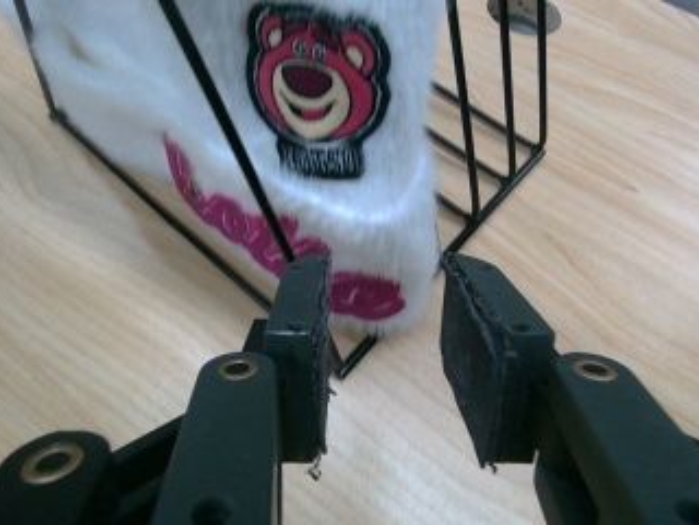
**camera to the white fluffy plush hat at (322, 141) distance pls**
about 0.122m

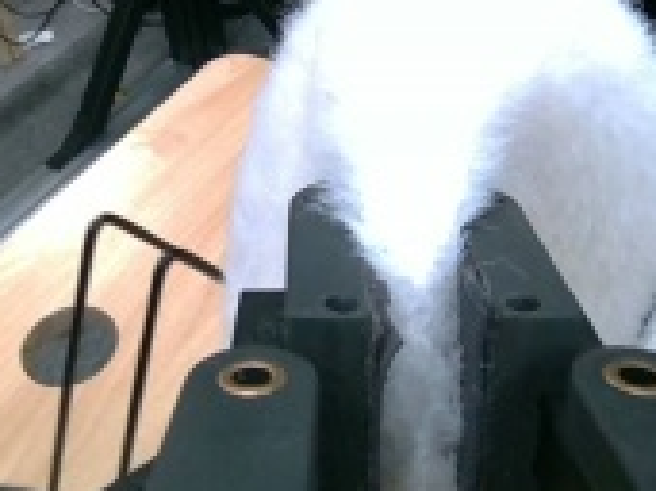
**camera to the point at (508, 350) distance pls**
about 0.079m

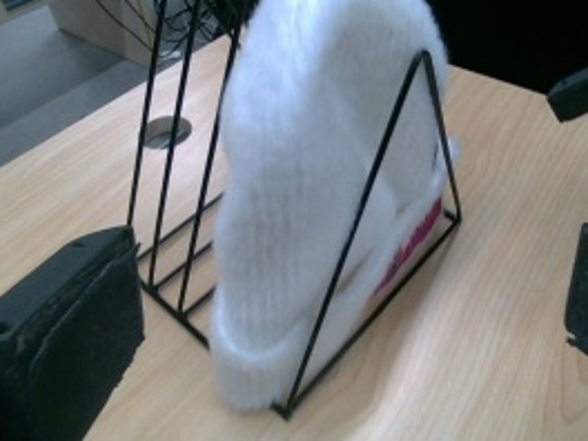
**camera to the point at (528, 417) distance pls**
about 0.263m

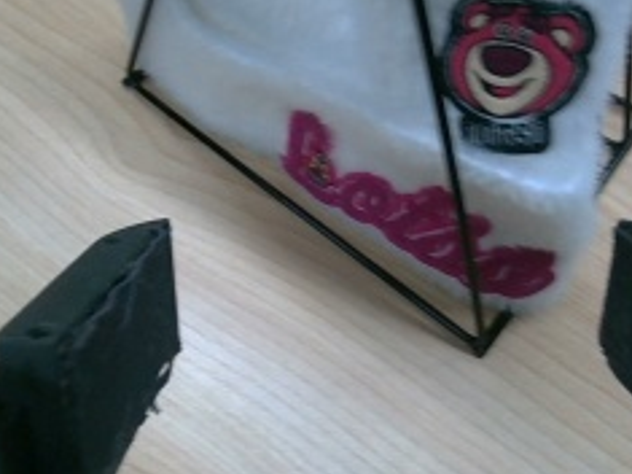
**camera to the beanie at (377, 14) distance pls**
about 0.156m

